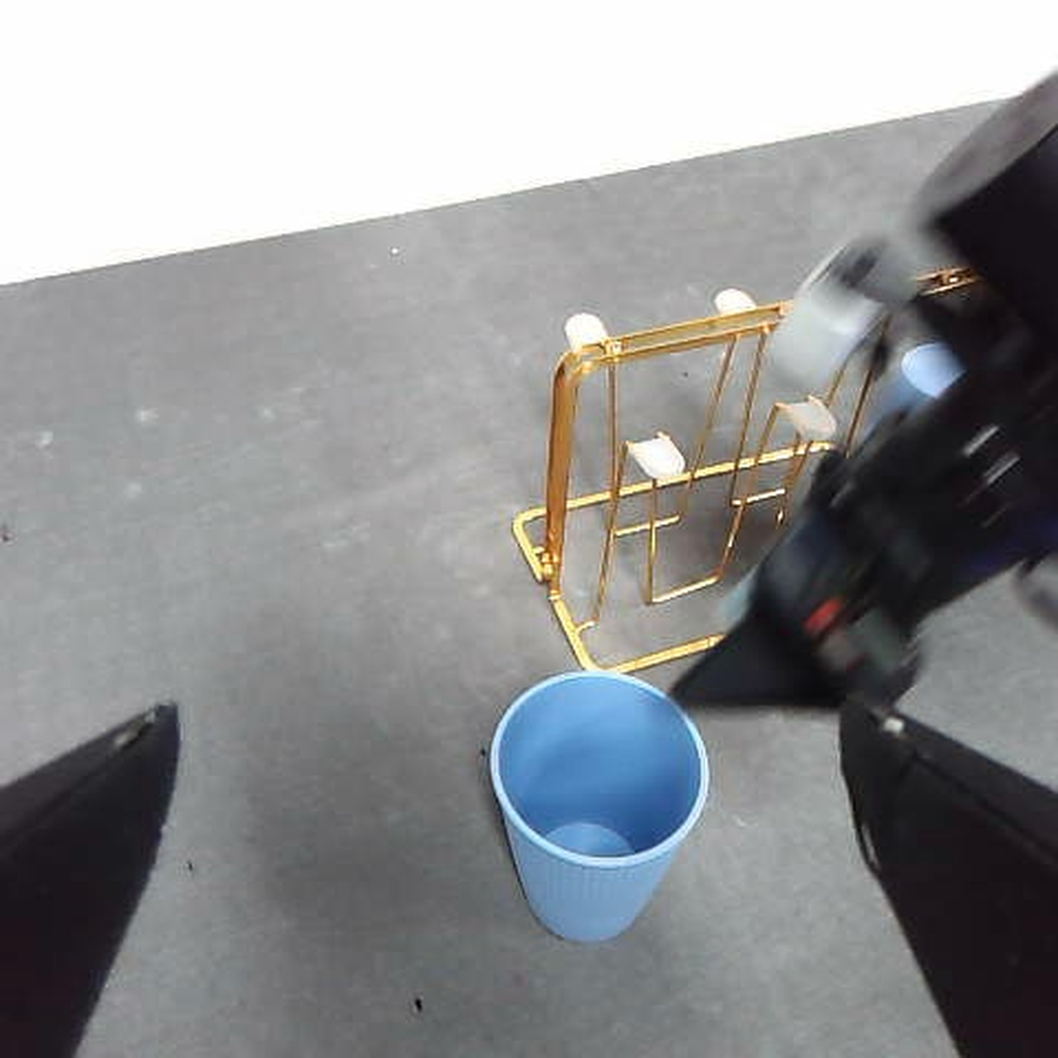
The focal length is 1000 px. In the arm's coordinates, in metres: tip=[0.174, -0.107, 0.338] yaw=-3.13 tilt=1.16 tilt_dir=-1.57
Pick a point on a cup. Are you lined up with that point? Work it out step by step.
Cup: at (598, 825)
Going straight down, the gripper lands: below the picture
Gap right in the picture: about 0.049 m
Gap up in the picture: about 0.167 m
Picture right, in the arm's axes = (cos(yaw), sin(yaw)) = (cos(-3.13), sin(-3.13)) = (-1.000, -0.012)
Picture up, in the arm's axes = (-sin(yaw), cos(yaw)) = (0.012, -1.000)
Move = gap right * picture right + gap up * picture up = 0.049 * (-1.000, -0.012) + 0.167 * (0.012, -1.000) = (-0.047, -0.168) m
Target = tip + move = (0.174, -0.107) + (-0.047, -0.168) = (0.127, -0.275) m
Length of the move = sqrt((-0.047)^2 + (-0.168)^2) = 0.174 m
Lined up (within 0.02 m)? 0.174 >= 0.02, so no
